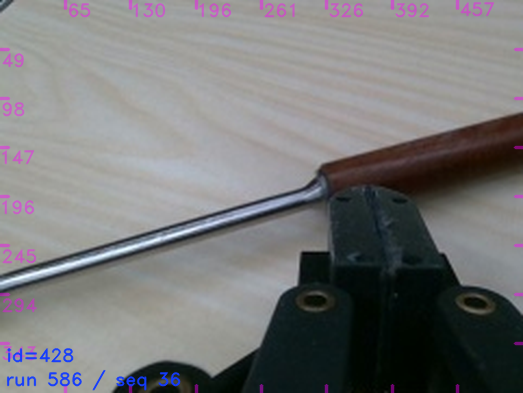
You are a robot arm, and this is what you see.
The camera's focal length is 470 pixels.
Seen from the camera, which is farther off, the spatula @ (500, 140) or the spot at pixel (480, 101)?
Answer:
spot at pixel (480, 101)
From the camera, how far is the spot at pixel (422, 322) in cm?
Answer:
7.2
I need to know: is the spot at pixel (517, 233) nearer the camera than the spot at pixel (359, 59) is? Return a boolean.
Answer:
true
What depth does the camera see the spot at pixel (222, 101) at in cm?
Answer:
18.7
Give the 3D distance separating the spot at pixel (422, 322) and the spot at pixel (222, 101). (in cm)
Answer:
13.5
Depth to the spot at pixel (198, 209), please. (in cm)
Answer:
16.1
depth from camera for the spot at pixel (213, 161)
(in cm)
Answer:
17.1
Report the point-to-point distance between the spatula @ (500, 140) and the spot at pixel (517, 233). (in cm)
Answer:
2.9
